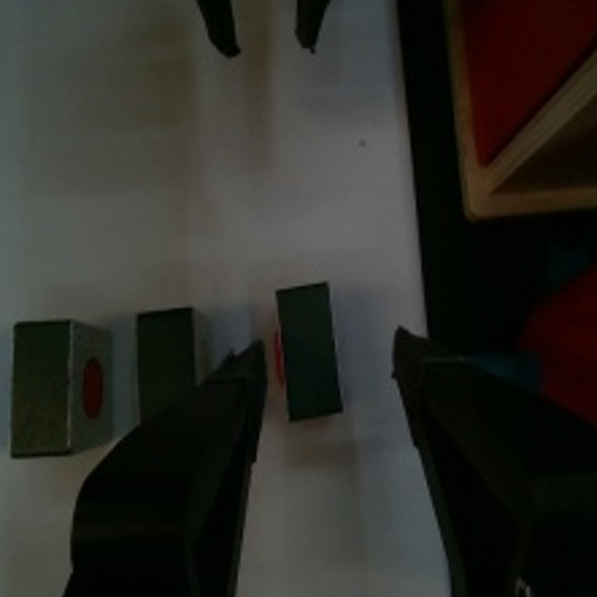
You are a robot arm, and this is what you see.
Query: For this image, is pixel column 317, row 387 less than 33cm away from the camera? Return a boolean.
Result: true
Query: For this image, is pixel column 474, row 441 less than 4.2cm away from the camera? Return a boolean.
Result: false
Query: For this image, is pixel column 444, row 244 less than 8cm away from the camera? Return a boolean.
Result: false
Query: For this image, is pixel column 268, row 55 less than 9cm away from the camera? Return a boolean.
Result: false
Query: For this image, is pixel column 303, row 233 less than 10cm away from the camera? Return a boolean.
Result: false
